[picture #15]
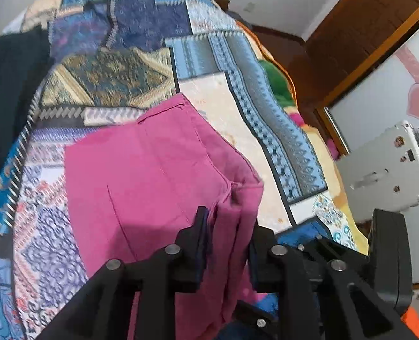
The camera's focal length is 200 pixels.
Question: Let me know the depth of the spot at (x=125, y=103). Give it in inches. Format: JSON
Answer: {"value_in": 10.5}

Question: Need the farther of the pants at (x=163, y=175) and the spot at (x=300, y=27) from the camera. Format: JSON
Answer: {"value": "spot at (x=300, y=27)"}

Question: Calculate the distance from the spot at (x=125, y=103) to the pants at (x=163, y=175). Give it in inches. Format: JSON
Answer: {"value_in": 6.4}

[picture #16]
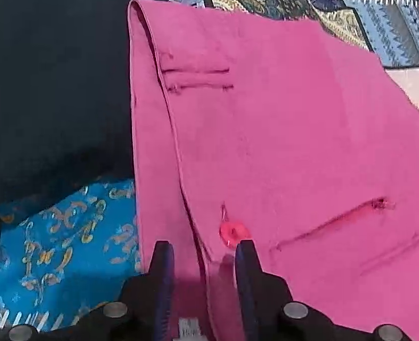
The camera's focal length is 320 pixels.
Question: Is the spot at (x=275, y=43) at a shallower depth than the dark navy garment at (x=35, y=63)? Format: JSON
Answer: {"value": false}

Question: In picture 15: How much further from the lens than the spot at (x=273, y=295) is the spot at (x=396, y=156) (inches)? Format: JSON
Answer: {"value_in": 15.0}

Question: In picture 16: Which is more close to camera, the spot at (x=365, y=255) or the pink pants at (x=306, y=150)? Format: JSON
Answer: {"value": "spot at (x=365, y=255)"}

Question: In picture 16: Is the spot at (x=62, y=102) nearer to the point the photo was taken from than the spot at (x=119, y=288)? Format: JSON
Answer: {"value": false}

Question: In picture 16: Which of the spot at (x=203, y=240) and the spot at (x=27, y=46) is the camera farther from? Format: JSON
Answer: {"value": "spot at (x=27, y=46)"}

